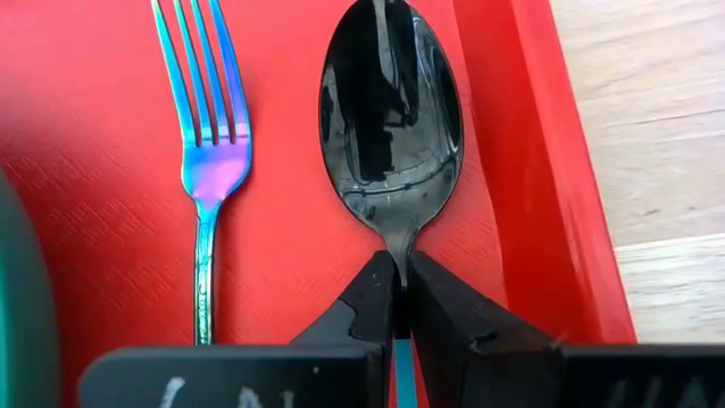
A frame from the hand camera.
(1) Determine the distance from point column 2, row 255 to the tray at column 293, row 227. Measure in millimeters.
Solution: 72 millimeters
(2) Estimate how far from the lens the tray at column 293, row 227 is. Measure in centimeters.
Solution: 11.9 centimeters
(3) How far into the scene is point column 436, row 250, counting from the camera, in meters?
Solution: 0.110 meters
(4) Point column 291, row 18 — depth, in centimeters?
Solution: 13.4 centimeters
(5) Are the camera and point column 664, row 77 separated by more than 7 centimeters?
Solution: yes
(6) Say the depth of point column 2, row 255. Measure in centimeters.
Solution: 8.9 centimeters
